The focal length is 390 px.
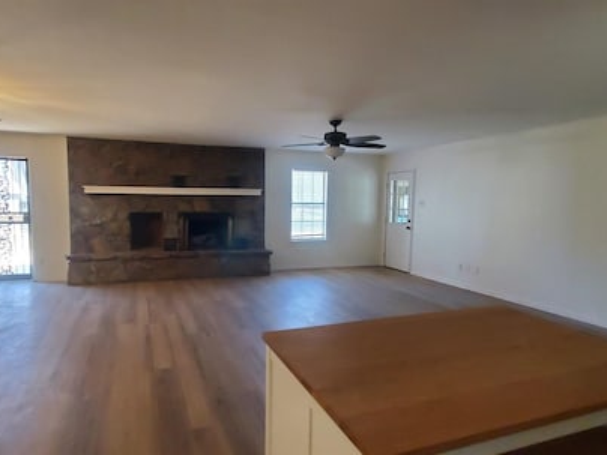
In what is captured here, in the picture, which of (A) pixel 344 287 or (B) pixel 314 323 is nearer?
(B) pixel 314 323

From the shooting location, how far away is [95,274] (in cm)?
596

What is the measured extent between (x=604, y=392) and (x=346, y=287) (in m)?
5.08

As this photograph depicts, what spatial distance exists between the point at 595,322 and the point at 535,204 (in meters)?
1.52

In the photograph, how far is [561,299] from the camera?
16.4 feet

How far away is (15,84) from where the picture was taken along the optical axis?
312cm

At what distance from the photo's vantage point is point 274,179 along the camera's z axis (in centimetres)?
735

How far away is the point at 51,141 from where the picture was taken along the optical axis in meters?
5.86

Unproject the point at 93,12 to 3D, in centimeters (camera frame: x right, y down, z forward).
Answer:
(-108, -110, 195)

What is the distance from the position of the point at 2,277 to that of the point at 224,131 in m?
4.28

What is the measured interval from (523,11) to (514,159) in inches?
153

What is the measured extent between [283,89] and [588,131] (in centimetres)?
360

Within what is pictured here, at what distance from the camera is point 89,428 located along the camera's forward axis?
87.7 inches

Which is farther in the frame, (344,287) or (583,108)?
(344,287)

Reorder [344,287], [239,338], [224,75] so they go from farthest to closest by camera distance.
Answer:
[344,287] → [239,338] → [224,75]

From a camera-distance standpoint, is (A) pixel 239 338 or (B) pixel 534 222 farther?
(B) pixel 534 222

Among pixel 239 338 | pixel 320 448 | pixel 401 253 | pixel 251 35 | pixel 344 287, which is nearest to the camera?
pixel 320 448

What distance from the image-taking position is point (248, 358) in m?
3.33

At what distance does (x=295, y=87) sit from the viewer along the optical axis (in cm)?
329

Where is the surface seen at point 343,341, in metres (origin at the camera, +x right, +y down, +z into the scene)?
(0.14, 0.41, 1.42)

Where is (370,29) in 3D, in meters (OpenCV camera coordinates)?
(0.36, -1.10, 2.21)

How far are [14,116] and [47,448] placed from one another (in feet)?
13.1

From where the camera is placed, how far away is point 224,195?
6.93 meters
